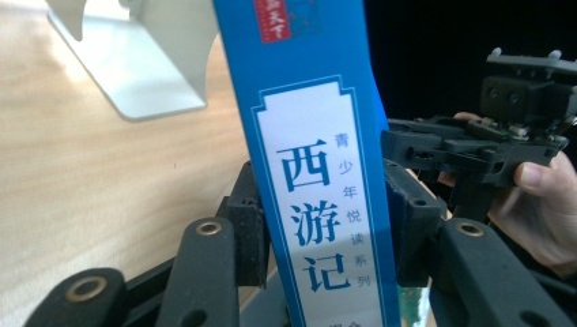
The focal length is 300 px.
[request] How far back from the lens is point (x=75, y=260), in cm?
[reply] 17 centimetres
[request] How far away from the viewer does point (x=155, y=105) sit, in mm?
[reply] 267 millimetres
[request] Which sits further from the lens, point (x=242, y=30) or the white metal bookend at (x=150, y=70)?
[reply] The white metal bookend at (x=150, y=70)
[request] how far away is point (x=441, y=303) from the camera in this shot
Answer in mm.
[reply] 70 millimetres
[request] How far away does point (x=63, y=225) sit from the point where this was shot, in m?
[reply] 0.17 metres
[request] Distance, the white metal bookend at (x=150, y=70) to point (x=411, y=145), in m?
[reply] 0.25 metres
